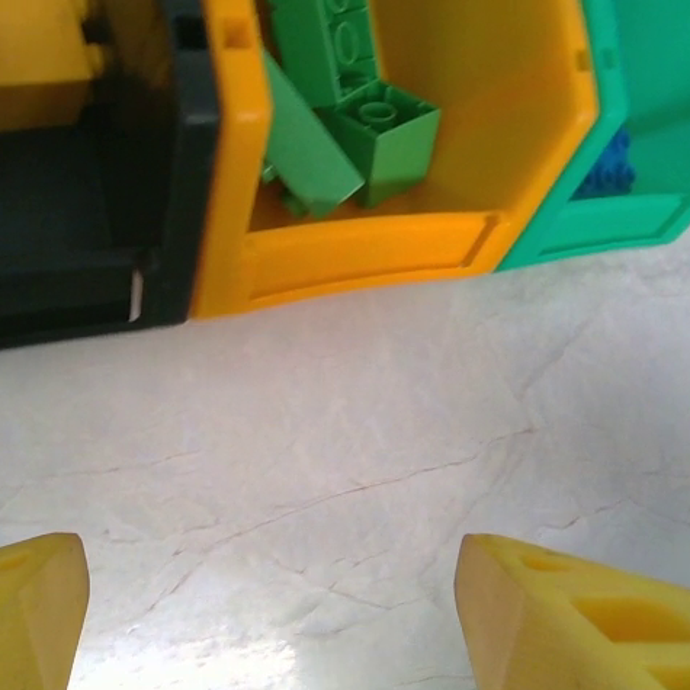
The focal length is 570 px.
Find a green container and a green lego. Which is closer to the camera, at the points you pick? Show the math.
Green container: at (674, 61), depth ≈ 24.7 cm
Green lego: at (384, 127), depth ≈ 20.1 cm
Depths: 20.1 < 24.7
Answer: green lego
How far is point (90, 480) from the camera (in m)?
0.179
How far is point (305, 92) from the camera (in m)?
0.190
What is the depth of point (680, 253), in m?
0.324
